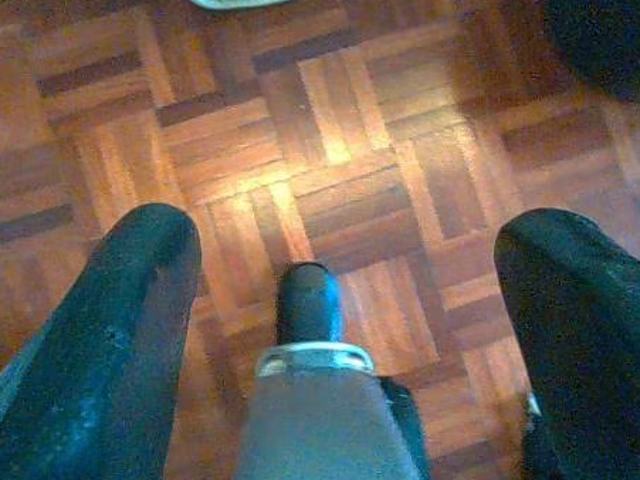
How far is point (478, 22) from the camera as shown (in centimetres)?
65.7

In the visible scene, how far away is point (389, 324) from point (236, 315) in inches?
6.70

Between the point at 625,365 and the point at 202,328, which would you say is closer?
the point at 625,365

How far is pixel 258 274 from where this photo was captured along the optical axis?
2.127ft

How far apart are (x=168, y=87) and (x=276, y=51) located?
0.129 m

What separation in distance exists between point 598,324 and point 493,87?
63.8 cm

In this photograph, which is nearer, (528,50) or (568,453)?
(568,453)

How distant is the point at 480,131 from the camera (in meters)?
0.658

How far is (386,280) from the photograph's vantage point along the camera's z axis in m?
0.653

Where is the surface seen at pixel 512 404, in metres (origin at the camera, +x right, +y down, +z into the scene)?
(0.213, 0.180, 0.653)

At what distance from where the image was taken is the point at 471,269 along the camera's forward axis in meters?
0.655

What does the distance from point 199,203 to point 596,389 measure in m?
0.599

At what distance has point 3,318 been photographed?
64.0 centimetres

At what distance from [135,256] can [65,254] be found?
0.618 m

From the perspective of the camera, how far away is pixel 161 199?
643 mm

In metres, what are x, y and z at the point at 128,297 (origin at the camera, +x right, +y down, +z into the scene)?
(-0.023, 0.007, 0.069)

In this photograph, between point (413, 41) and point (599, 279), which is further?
point (413, 41)

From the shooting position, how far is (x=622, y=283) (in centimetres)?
7.3

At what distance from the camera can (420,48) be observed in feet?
2.153

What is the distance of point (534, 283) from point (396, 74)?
60.0 cm

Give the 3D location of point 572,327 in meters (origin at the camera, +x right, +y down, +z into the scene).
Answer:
(0.034, 0.012, 0.079)
